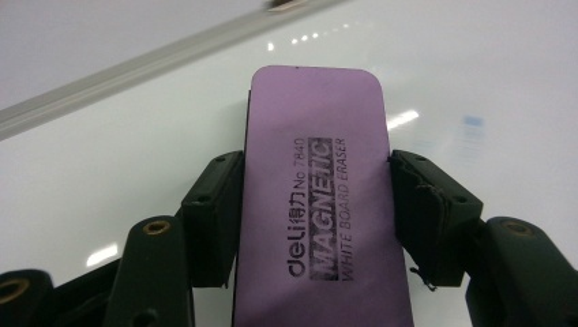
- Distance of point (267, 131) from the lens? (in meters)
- 0.093 meters.
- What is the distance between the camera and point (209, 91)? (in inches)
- 5.8 inches.
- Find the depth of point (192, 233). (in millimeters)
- 67 millimeters.
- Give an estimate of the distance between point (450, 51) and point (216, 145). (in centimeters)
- 13.0 centimeters.
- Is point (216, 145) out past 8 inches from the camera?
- No.
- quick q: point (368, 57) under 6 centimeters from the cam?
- No.
